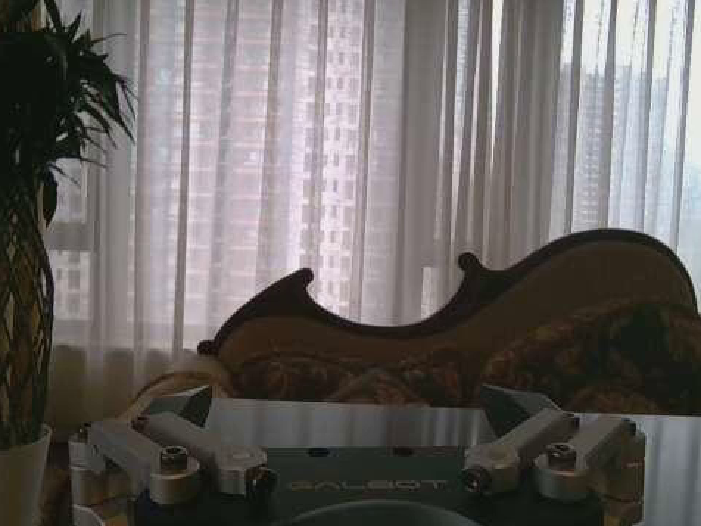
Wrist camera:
**Please verify whether the lens is less than 6 ft from the spot at (426,224). (yes/no)**
No

**what is distance of the spot at (327,339) to the camera
(Unit: feet) Use a full sentence.**
In camera coordinates, the spot at (327,339) has a depth of 6.2 ft.

**dist the spot at (327,339) to the spot at (689,509), in feet? Use a full sentence.**
In the real scene, the spot at (327,339) and the spot at (689,509) are separated by 4.7 ft, point to point.

**For this image, determine the depth of the spot at (522,268). (Unit: feet) Use a full sentence.**
The depth at the spot at (522,268) is 6.5 ft.

**Relative to the camera, is the spot at (67,148) nearer than the spot at (439,177)? (yes/no)**
Yes

**Is the spot at (689,509) in excess of 4 ft from the lens? (yes/no)**
No

